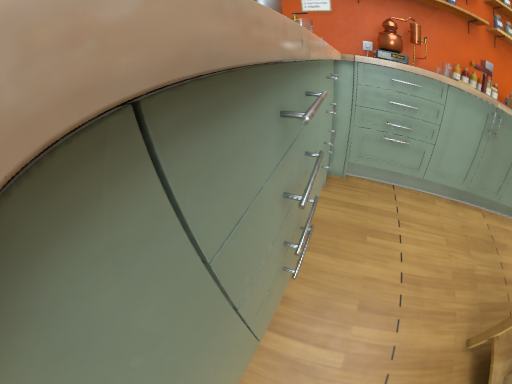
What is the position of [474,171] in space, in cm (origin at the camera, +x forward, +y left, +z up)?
(77.6, -163.2, 15.3)

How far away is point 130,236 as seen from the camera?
8.6 cm

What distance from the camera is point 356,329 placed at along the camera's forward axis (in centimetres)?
60.3

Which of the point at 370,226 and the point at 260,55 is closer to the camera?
the point at 260,55

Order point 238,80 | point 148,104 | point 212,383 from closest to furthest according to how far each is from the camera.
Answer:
point 148,104 < point 238,80 < point 212,383

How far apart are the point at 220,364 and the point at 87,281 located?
0.31 metres

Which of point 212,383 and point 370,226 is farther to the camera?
point 370,226

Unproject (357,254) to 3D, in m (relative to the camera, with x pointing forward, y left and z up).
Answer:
(0.898, -0.538, -0.331)

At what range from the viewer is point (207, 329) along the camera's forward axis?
178 millimetres

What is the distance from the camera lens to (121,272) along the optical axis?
0.08m

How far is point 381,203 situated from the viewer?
1155 millimetres

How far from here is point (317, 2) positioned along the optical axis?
102.6 cm

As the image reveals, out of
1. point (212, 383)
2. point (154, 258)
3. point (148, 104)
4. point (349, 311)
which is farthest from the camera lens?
point (349, 311)

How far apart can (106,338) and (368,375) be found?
90.7 centimetres

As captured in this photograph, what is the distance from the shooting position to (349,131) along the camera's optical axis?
4.073 ft

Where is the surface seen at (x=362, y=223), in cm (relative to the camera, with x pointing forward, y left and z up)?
(105.3, -64.9, -19.2)

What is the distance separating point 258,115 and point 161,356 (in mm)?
249

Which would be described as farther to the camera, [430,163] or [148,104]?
[430,163]

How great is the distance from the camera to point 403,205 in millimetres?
1106

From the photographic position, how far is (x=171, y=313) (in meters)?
0.12

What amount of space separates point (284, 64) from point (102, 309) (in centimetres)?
31.1

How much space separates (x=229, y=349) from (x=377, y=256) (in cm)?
92.5

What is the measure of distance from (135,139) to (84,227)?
4.8 centimetres
